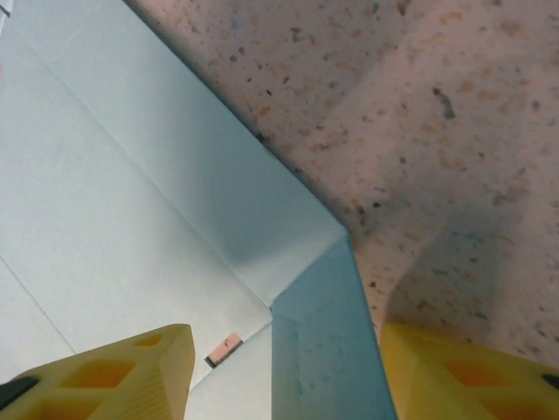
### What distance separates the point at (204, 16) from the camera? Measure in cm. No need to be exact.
10 cm, roughly.

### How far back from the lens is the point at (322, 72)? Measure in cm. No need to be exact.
It's 9 cm away.

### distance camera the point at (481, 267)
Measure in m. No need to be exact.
The camera is 0.08 m from the point at (481, 267).

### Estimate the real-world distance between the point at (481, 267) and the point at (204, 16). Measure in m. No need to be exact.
That's roughly 0.10 m.

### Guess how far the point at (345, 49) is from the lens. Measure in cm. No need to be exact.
8 cm or so.

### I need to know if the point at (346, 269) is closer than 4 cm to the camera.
No.

